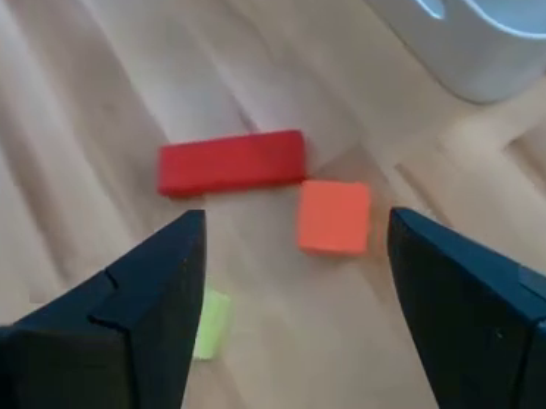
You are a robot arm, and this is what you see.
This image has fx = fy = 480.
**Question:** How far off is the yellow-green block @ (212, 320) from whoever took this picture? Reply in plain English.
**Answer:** Somewhere near 8.8 in.

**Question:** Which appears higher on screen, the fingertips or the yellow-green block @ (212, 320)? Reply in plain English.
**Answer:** The fingertips are higher in the photo.

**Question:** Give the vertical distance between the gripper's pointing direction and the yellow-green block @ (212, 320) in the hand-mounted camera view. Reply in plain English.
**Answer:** Shift 3.9 in down to line up.

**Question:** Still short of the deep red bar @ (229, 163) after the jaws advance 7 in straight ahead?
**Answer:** No

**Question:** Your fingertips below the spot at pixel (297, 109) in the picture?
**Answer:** Yes.

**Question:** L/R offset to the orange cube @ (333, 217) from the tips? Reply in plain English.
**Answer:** About 0.9 in right, I think.

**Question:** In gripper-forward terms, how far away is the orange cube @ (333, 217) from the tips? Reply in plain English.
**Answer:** 3.4 in more.

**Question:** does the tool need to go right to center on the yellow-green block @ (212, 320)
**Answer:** No

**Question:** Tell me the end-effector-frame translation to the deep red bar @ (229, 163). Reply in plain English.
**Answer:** You'd move 1.0 in left, 1.4 in down and 5.0 in forward.

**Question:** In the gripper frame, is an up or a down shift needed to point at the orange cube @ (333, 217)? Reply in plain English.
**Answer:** In the tool frame, the vertical direction toward the orange cube @ (333, 217) is down.

